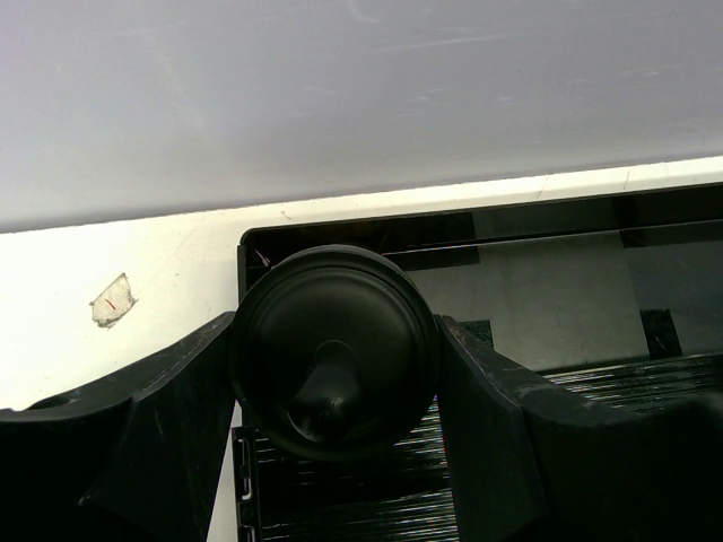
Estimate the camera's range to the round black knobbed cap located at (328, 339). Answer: The round black knobbed cap located at (328, 339) sits about 11.7 centimetres away.
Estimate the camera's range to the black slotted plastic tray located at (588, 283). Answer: The black slotted plastic tray located at (588, 283) sits about 24.0 centimetres away.
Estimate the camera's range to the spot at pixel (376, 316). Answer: The spot at pixel (376, 316) sits about 11.8 centimetres away.
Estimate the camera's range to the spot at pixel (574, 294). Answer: The spot at pixel (574, 294) sits about 23.9 centimetres away.
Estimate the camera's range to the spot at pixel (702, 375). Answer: The spot at pixel (702, 375) sits about 22.2 centimetres away.
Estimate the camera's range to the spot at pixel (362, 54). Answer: The spot at pixel (362, 54) sits about 17.0 centimetres away.
